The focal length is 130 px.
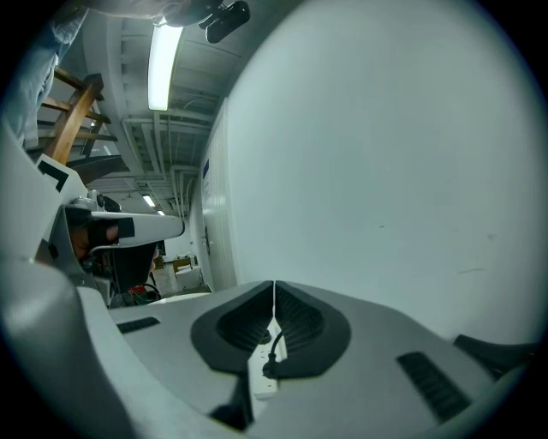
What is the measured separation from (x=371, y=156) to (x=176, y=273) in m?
3.405

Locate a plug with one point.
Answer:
(270, 369)

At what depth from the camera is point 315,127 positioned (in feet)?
0.880

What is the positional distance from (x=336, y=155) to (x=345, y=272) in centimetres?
24.6

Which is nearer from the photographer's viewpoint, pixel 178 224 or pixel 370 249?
pixel 178 224

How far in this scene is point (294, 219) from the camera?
0.347 metres

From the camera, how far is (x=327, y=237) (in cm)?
27.5

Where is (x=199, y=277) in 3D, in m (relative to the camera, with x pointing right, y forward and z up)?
(-1.725, 2.540, -1.339)

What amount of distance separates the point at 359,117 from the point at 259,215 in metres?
0.409

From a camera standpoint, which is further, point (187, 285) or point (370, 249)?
point (187, 285)

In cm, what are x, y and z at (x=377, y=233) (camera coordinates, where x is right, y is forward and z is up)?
(18.0, 19.5, -2.7)

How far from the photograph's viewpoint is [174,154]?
149.8 cm

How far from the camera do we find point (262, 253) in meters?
0.486

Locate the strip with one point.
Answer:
[259,384]

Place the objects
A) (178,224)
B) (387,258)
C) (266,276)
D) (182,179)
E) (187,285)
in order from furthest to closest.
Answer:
(187,285) > (182,179) > (266,276) > (387,258) > (178,224)

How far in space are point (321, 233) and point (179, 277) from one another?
127.07 inches

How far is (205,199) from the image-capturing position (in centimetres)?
124.1

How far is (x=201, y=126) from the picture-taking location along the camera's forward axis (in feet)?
3.839

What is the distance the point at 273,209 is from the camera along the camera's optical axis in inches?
16.29
